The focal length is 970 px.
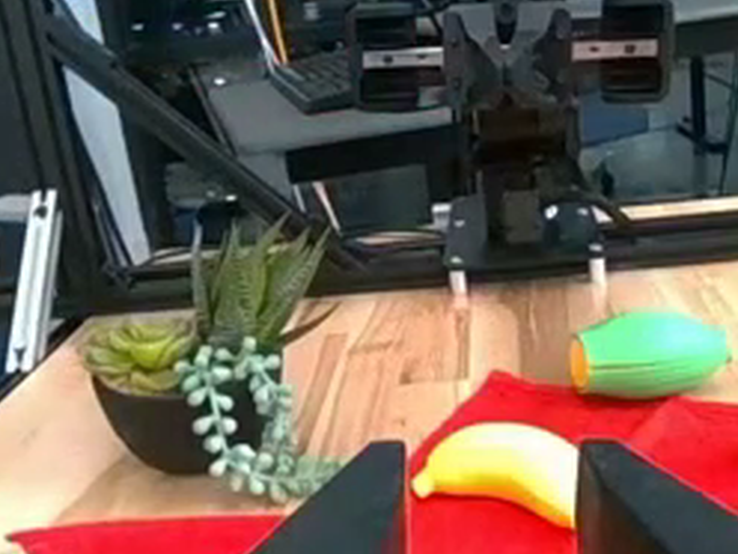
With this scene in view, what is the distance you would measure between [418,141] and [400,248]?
0.384m

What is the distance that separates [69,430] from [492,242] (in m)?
0.344

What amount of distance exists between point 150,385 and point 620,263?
0.399 m

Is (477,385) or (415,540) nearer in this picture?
(415,540)

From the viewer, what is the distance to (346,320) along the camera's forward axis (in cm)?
70.7

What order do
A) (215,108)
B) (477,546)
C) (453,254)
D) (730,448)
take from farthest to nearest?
(215,108), (453,254), (730,448), (477,546)

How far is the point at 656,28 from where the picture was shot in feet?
1.887

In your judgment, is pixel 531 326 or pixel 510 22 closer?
pixel 510 22

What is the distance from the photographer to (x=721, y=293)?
65.8cm

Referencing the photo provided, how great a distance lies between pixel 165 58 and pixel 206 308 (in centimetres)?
344.2

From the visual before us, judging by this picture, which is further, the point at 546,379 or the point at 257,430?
the point at 546,379

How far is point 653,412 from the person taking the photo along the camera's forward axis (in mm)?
506

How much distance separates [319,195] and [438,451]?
755mm

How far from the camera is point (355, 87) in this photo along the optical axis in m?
0.593

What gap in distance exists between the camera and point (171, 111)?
75.0 centimetres

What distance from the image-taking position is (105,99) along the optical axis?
81.5 cm

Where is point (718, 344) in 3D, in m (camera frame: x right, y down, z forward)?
(0.193, 0.037, 0.520)

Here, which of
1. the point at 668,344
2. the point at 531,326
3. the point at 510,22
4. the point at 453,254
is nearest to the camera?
the point at 668,344

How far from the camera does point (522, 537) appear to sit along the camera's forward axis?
1.334ft

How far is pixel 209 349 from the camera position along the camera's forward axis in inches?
19.34

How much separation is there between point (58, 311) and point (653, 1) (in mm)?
509

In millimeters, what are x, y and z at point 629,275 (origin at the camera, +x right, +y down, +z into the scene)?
(196, -1, 716)

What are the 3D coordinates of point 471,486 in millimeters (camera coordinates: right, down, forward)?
(48, 98, 442)
